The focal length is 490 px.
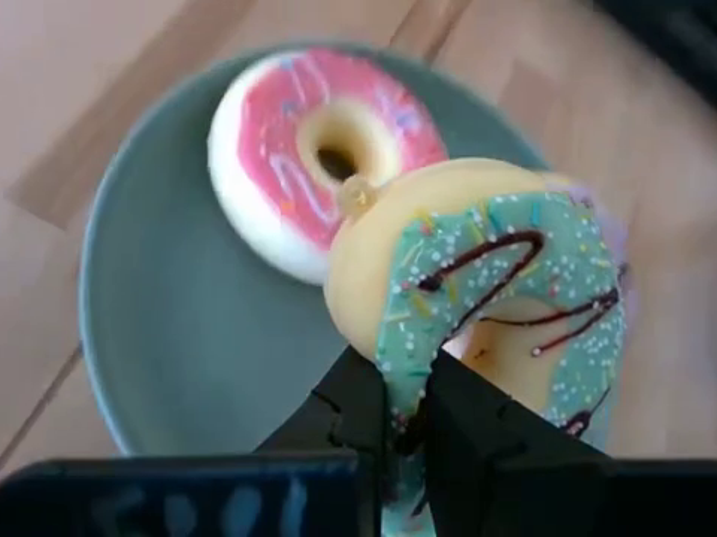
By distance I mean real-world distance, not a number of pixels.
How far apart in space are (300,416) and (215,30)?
0.169 meters

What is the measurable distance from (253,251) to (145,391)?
0.179 ft

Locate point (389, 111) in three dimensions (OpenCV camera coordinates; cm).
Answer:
(1.0, -5.4, 16.7)

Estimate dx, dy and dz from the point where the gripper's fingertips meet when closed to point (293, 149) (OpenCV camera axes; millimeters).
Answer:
(-30, -56, 37)

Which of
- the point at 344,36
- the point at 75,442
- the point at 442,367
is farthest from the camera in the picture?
the point at 344,36

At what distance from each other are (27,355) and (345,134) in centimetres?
11.6

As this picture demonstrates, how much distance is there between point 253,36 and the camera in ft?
0.630

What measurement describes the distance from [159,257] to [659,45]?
0.328 metres

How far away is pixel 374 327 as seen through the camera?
87mm

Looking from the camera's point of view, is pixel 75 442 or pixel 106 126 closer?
pixel 75 442

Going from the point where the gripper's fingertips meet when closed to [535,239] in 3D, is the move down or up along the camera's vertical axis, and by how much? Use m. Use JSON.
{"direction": "up", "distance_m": 0.026}

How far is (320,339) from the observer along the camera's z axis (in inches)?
6.45

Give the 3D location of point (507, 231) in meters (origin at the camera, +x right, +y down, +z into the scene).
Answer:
(0.028, -0.007, 0.091)

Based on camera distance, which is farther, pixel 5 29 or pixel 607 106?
pixel 607 106

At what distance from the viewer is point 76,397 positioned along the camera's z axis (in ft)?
0.433

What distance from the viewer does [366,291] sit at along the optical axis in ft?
0.293

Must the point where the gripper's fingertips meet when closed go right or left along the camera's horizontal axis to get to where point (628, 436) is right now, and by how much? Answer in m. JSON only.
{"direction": "right", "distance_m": 0.107}

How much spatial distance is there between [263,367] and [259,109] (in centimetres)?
8.0

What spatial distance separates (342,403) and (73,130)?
0.446 ft

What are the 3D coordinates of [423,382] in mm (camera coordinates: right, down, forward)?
(11, 20, 83)

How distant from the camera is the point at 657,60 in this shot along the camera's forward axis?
12.25 inches

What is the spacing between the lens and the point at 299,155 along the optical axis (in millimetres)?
147

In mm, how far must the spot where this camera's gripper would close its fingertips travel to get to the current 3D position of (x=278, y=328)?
61

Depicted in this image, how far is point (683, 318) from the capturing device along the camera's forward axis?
0.247 metres

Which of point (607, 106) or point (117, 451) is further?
point (607, 106)

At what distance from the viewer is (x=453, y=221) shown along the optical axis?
0.088 meters

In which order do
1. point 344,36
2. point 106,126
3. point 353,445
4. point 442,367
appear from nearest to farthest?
point 353,445
point 442,367
point 106,126
point 344,36
